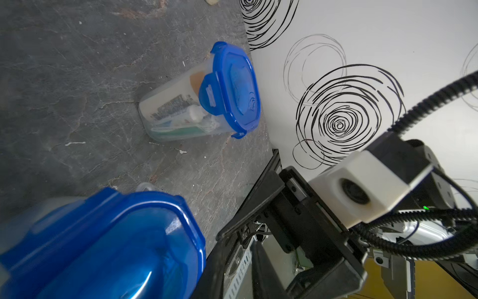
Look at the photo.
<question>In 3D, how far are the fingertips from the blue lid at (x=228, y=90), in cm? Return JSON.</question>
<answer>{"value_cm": 11.5}</answer>
